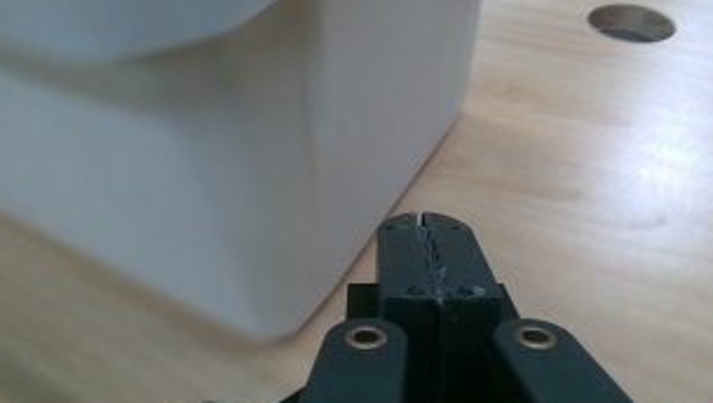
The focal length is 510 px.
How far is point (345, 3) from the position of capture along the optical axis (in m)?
0.118

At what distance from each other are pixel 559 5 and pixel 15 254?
32.3 centimetres

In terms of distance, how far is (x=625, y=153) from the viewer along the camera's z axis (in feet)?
0.729

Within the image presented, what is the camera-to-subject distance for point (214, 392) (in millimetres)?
156

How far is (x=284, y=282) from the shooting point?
144 millimetres

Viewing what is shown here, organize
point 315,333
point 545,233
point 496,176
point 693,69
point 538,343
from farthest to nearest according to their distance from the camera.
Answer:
point 693,69, point 496,176, point 545,233, point 315,333, point 538,343

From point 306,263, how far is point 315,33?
6.7 centimetres

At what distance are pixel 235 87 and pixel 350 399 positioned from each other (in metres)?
0.061

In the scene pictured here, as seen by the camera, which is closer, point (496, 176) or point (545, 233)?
point (545, 233)

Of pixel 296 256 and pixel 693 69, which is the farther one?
pixel 693 69

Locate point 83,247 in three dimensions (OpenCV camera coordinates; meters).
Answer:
(-0.100, 0.017, 0.190)

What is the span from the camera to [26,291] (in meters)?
0.189

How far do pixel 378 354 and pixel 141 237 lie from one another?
4.09 inches

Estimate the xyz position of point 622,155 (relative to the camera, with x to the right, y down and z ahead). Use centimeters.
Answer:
(11.8, -2.0, 22.1)

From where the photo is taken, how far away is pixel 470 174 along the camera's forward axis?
21.8 centimetres

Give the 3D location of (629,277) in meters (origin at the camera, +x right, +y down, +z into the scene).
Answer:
(0.097, 0.027, 0.175)

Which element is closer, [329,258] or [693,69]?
[329,258]

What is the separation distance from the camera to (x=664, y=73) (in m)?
0.264

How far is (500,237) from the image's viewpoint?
0.632 ft

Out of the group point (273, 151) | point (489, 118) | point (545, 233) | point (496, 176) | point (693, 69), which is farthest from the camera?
point (693, 69)

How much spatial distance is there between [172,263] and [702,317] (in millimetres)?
171

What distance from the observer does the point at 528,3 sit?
329 mm

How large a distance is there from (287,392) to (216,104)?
9.6 centimetres
